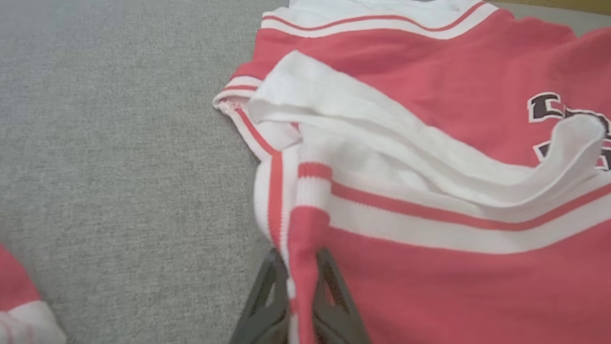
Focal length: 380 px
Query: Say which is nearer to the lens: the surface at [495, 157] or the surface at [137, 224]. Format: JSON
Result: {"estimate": "surface at [137, 224]"}
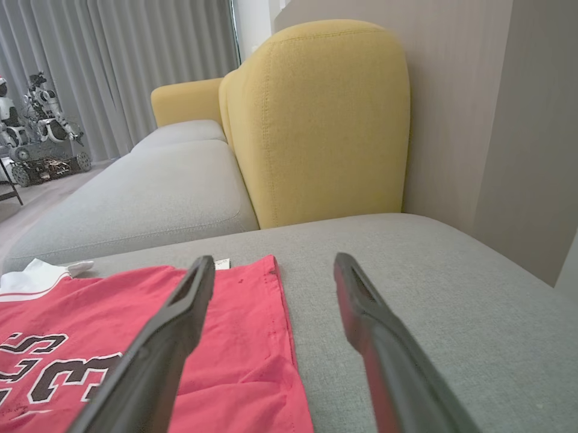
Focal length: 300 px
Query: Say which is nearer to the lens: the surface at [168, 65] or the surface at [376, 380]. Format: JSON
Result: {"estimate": "surface at [376, 380]"}
